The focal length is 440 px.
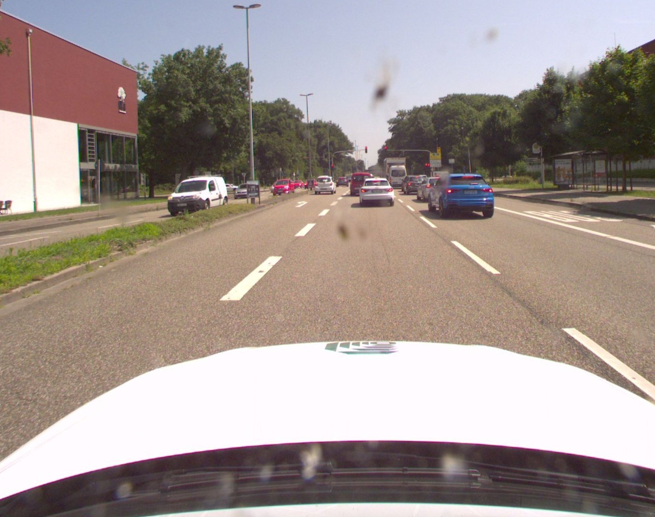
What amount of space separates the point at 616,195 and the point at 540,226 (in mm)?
12029

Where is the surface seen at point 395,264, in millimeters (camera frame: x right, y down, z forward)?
(1202, 70, 7661)

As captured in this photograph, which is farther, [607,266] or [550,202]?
[550,202]

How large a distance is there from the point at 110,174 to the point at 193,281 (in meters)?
43.0

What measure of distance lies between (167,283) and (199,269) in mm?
1013

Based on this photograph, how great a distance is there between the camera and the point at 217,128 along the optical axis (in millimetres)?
43934

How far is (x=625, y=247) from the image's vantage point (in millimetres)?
8620

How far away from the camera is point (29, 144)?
3359 centimetres

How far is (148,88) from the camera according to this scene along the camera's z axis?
39.8 meters

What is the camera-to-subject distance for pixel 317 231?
12692 mm

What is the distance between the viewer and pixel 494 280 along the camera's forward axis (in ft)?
20.7

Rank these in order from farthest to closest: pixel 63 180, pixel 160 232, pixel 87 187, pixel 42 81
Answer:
pixel 87 187
pixel 63 180
pixel 42 81
pixel 160 232

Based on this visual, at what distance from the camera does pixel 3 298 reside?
5.87 metres

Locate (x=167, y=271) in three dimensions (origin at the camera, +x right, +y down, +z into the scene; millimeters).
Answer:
(-2662, 160, 7683)

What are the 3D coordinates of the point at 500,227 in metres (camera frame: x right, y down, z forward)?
(4.94, -0.87, 12.17)

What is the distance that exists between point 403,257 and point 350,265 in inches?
46.1

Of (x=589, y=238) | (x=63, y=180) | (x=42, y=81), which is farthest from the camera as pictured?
(x=63, y=180)

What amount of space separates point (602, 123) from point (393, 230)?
17.5m

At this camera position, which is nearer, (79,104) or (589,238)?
(589,238)

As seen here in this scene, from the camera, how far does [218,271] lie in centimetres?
756

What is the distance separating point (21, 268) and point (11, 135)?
32.0 meters

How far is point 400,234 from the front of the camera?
11312 mm
